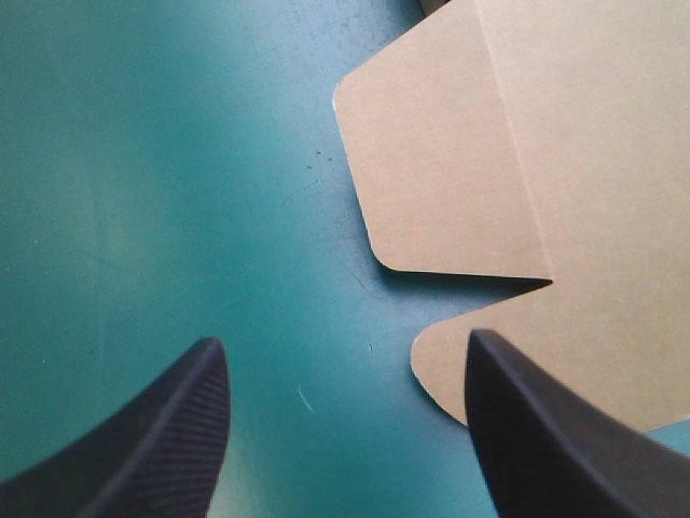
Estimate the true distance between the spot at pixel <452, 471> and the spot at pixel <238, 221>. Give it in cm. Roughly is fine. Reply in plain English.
Estimated: 22 cm.
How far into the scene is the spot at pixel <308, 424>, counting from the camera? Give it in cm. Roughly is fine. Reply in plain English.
It's about 34 cm away.
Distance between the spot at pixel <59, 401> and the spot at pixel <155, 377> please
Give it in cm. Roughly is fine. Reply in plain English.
It comes to 7 cm.
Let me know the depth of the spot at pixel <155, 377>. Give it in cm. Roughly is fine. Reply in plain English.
The spot at pixel <155, 377> sits about 36 cm away.
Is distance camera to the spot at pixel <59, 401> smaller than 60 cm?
yep
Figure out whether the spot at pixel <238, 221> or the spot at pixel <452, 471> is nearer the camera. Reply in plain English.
That would be the spot at pixel <452, 471>.
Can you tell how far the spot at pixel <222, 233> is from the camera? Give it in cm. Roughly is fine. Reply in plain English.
Roughly 39 cm from the viewpoint.
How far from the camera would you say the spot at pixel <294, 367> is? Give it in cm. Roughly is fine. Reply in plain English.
Estimated at 35 cm.
